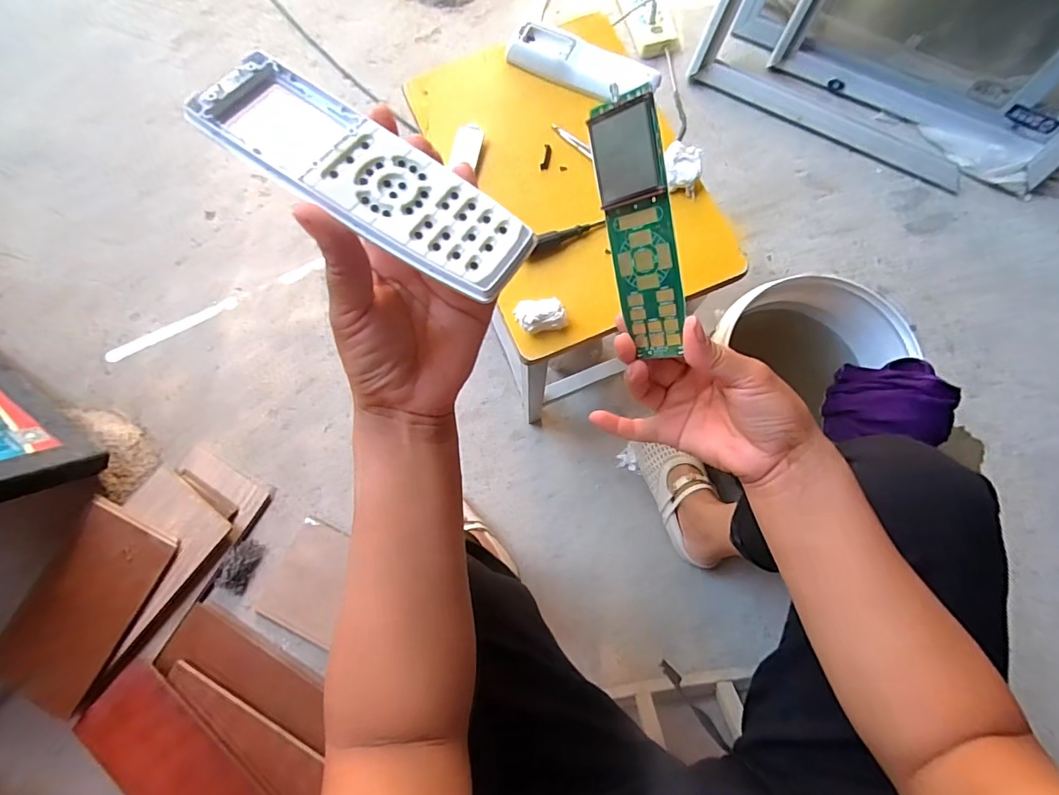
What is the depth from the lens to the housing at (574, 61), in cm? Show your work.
Edge pixels: (514, 33), (655, 90)
Actual span across the view: about 15.5 cm
Apparent span = sqrt((655 - 514)^2 + (90 - 33)^2) = 152 px
Focal length: about 480 px
Distance = focal length * actual span / apparent span = 480 * 15.5 / 152 = 48.9 cm
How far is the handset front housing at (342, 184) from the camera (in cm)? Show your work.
Edge pixels: (215, 81), (517, 270)
Actual span across the view: about 15.6 cm
Apparent span = sqrt((517 - 215)^2 + (270 - 81)^2) = 356 px
Distance = focal length * actual span / apparent span = 480 * 15.6 / 356 = 21.0 cm
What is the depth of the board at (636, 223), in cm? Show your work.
Edge pixels: (619, 97), (661, 358)
Actual span across the view: about 15.7 cm
Apparent span = sqrt((661 - 619)^2 + (358 - 97)^2) = 264 px
Distance = focal length * actual span / apparent span = 480 * 15.7 / 264 = 28.5 cm
